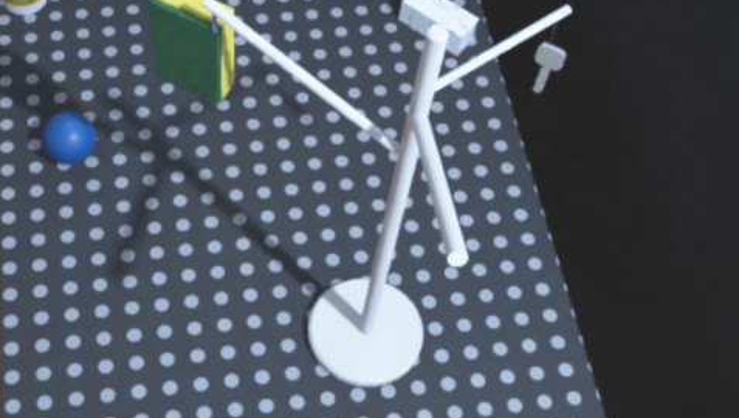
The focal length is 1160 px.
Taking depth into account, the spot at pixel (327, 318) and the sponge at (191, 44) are 363 mm apart.
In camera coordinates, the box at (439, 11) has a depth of 1351 mm.
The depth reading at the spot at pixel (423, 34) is 1375 mm.
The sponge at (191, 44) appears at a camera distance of 902 mm.
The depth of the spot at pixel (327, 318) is 1156 mm.
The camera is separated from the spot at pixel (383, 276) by 1046 mm.
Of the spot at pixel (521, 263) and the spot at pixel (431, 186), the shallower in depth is the spot at pixel (431, 186).
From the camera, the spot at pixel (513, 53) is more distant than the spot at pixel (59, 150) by 723 mm.
